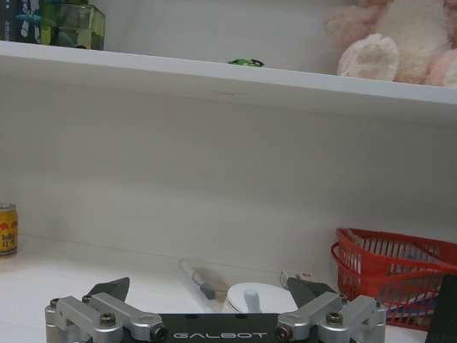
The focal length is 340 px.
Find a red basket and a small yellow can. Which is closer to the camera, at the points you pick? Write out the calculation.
Red basket: pixel (400, 270), depth ≈ 49.9 cm
Small yellow can: pixel (3, 216), depth ≈ 58.9 cm
Comparison: 49.9 < 58.9
Closer to the camera: red basket
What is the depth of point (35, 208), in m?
0.729
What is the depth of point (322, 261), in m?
0.688
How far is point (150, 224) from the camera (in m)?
0.709
